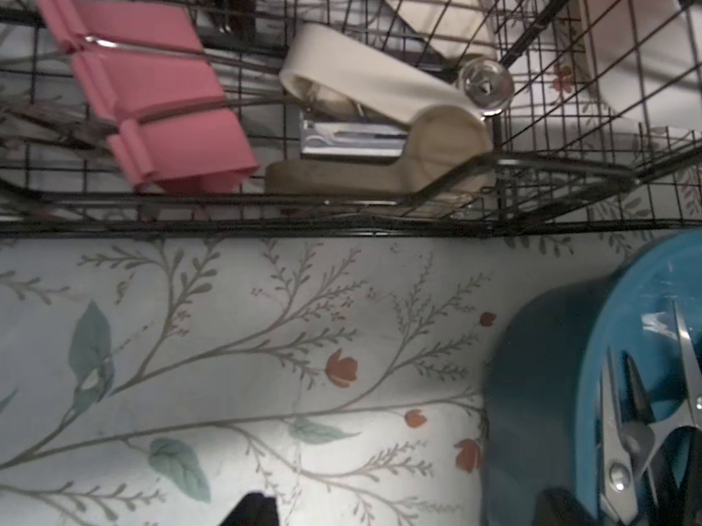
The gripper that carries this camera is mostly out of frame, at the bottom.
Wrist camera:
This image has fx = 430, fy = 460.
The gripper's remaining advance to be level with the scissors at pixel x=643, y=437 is 2.3 in.
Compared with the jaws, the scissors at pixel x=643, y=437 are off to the right.
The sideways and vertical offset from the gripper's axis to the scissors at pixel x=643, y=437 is 3.7 in right and 1.7 in down.
